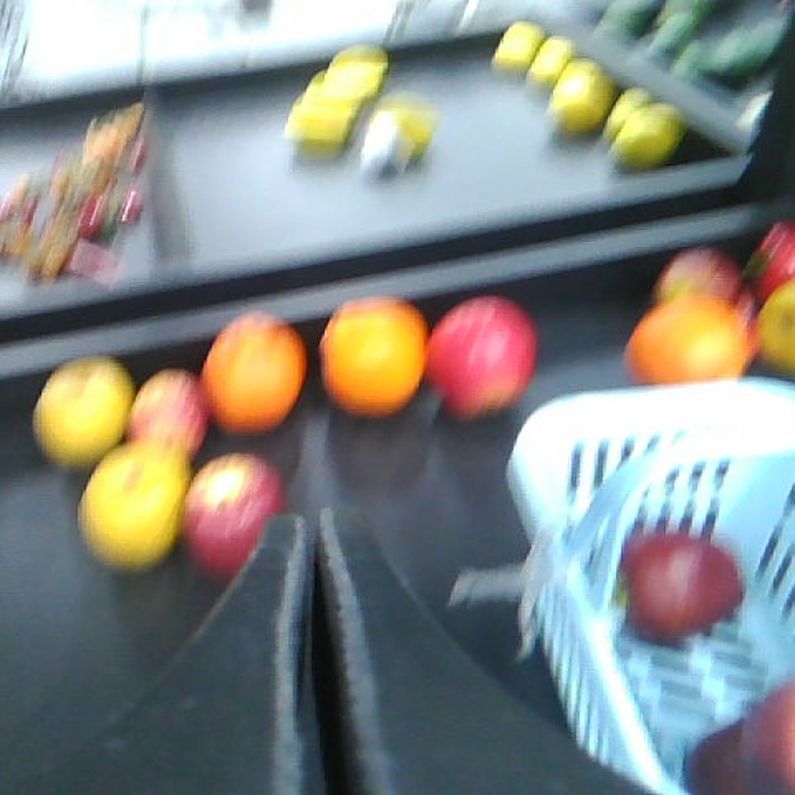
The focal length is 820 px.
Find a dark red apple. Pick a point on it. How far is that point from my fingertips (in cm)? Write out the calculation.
Where the fingertips would meet: at (311, 565), depth ≈ 12.0 cm
Dark red apple: at (681, 578), depth ≈ 50.7 cm
Ahead = object depth − fingertip depth = 50.7 − 12.0 = 38.7 cm
Right of the fingertips ≈ 22.8 cm
Down from the fingertips ≈ 10.4 cm
Total distance = √(ahead² + right² + down²) = √(38.7² + 22.8² + 10.4²) = 46.1 cm
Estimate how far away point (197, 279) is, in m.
0.86
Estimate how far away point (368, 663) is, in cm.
7.8
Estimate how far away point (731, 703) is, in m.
0.51
